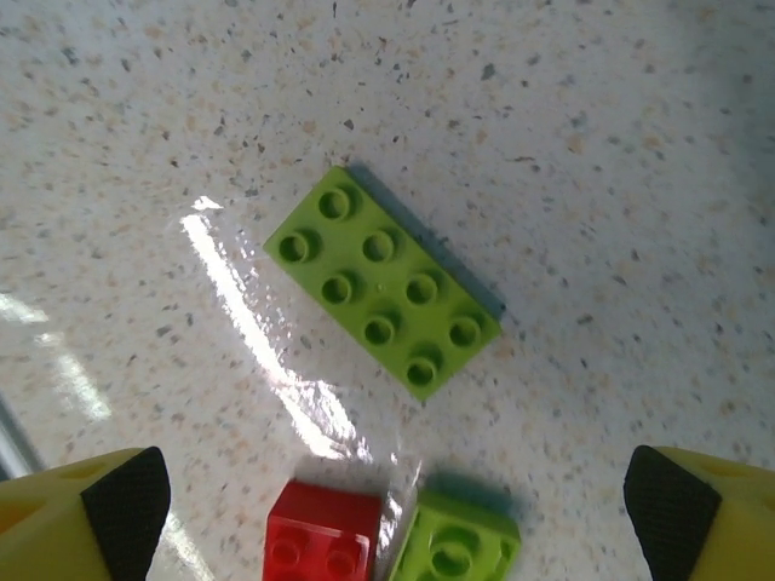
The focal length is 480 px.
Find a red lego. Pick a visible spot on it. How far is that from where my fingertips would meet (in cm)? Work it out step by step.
Where the fingertips would meet: pixel (396, 471), depth ≈ 9.3 cm
Red lego: pixel (321, 529), depth ≈ 13.6 cm
Forward = object depth - fingertip depth = 13.6 - 9.3 = 4.3 cm
Right of the fingertips ≈ -2.1 cm
Down from the fingertips ≈ 3.3 cm
Total distance = √(forward² + right² + down²) = √(4.3² + (-2.1)² + 3.3²) = 5.8 cm
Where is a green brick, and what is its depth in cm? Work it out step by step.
Position in the image: (337, 245)
Edges: (299, 205), (462, 366)
Size in pixels = √((462 - 299)² + (366 - 205)²) = 229 px
Real size ≈ 6.2 cm
Depth = focal length × real size / size in pixels = 480 × 6.2 / 229 = 13.0 cm
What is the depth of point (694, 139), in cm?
12.2
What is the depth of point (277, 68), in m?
0.132
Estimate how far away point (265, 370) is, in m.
0.149
